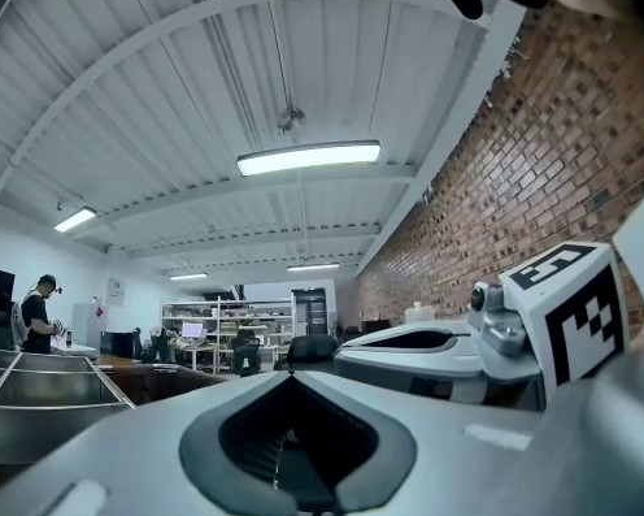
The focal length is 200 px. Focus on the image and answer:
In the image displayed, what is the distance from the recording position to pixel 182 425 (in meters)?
0.04

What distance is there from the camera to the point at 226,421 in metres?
0.05

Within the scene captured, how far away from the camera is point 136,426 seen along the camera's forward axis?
0.03 metres

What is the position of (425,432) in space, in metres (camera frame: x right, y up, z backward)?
(0.036, -0.055, -0.048)

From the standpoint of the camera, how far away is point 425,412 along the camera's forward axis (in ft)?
0.19

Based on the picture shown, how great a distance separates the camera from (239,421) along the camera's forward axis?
56mm

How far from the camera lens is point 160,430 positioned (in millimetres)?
35

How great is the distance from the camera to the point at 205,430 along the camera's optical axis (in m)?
0.04

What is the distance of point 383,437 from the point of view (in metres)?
0.05

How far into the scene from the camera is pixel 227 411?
0.05 m
